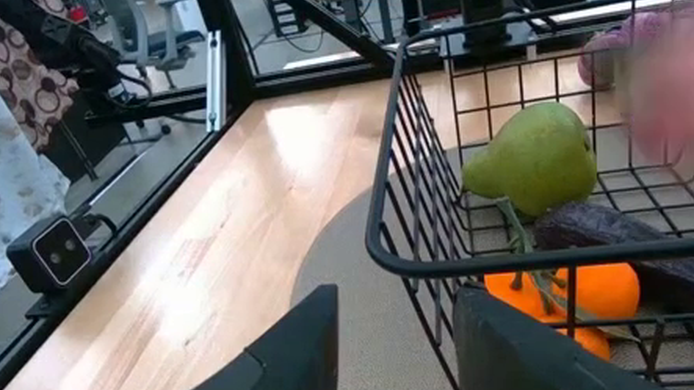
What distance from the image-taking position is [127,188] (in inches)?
23.55

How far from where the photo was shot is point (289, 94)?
0.768m

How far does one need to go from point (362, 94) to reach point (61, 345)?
1.539 ft

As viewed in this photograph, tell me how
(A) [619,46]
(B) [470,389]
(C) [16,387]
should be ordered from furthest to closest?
(A) [619,46] → (C) [16,387] → (B) [470,389]

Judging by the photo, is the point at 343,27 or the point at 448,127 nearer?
the point at 448,127

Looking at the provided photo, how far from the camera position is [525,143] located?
333mm

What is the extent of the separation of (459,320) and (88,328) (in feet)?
1.187

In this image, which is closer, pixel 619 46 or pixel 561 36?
pixel 619 46

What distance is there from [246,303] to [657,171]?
0.327m

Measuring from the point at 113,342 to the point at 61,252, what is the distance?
102 millimetres

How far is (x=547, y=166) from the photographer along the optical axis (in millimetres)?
325

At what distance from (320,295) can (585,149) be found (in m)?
0.293

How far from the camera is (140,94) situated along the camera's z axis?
0.877m

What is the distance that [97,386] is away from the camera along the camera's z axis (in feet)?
1.048

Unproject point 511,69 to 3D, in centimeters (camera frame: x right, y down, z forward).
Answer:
(20.9, -15.9, 63.8)

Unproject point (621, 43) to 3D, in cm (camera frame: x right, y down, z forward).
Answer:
(26.0, -14.4, 47.2)

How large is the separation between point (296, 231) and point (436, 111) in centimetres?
24.7

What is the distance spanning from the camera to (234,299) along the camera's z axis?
36.6cm

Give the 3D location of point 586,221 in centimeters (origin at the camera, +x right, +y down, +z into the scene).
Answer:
(13.8, 1.5, 28.3)

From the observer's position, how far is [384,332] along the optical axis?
301mm

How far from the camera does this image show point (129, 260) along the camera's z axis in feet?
1.482

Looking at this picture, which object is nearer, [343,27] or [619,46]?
[619,46]

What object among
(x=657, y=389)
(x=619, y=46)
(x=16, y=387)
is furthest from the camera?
(x=619, y=46)
